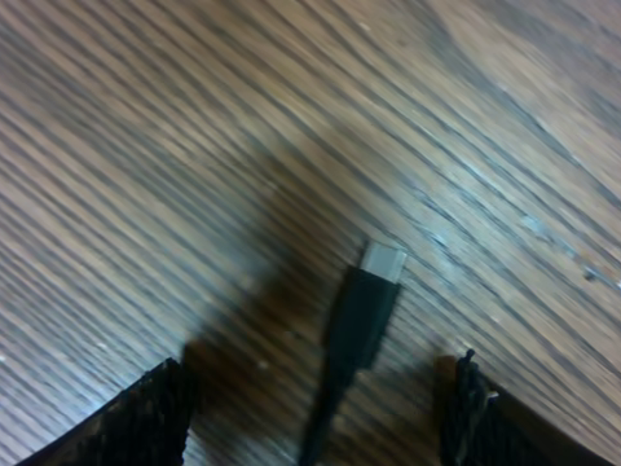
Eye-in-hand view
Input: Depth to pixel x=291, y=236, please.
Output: Approximately 10.2 cm.
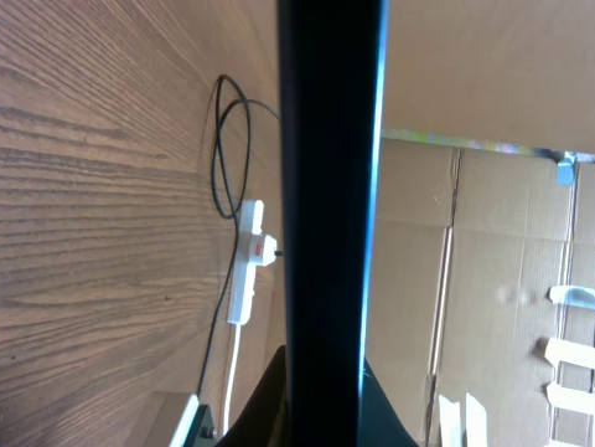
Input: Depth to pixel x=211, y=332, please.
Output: Approximately 58.8 cm.
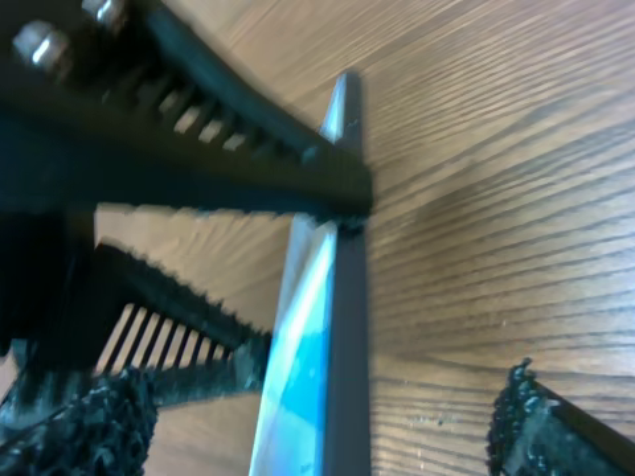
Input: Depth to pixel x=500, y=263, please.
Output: Approximately 21.2 cm.
